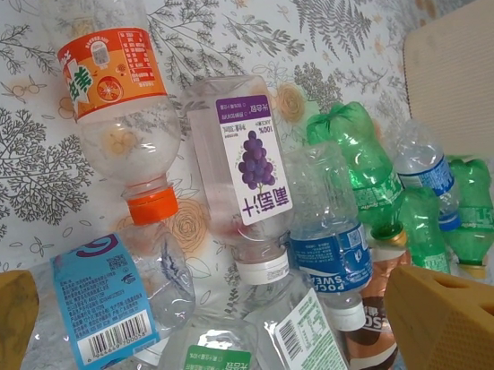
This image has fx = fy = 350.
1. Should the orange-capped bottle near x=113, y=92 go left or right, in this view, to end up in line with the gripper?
right
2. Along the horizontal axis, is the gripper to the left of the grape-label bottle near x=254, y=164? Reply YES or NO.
YES
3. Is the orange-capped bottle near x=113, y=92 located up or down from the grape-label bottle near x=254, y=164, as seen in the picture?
up
